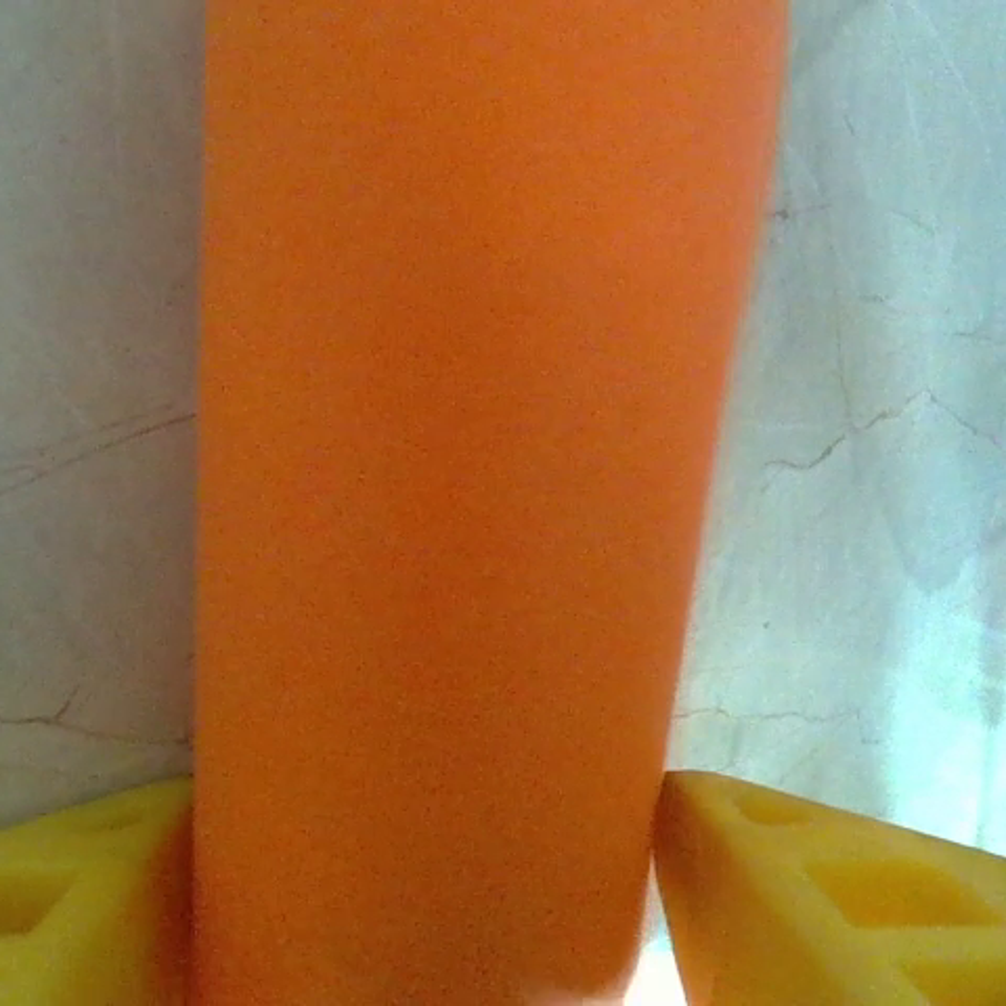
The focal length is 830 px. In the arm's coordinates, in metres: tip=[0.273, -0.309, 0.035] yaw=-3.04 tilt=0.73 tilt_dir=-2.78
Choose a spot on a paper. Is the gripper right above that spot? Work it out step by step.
Paper: at (462, 483)
Where the gripper would land: (435, 817)
Offset right in the picture ~ -0.007 m, ignoring height (the point only appears right of the landing spot because of the viewpoint)
Offset up in the picture ~ 0.042 m
Picture right, in the arm's axes = (cos(yaw), sin(yaw)) = (cos(-3.04), sin(-3.04)) = (-0.995, -0.101)
Picture up, in the arm's axes = (-sin(yaw), cos(yaw)) = (0.101, -0.995)
Move = offset right * picture right + offset up * picture up = -0.007 * (-0.995, -0.101) + 0.042 * (0.101, -0.995) = (0.011, -0.041) m
Goal = tip + move = (0.273, -0.309) + (0.011, -0.041) = (0.284, -0.350) m
Distance to move = sqrt(0.011**2 + (-0.041)**2) = 0.042 m
Lined up (within 0.02 m)? 0.042 >= 0.02, so no
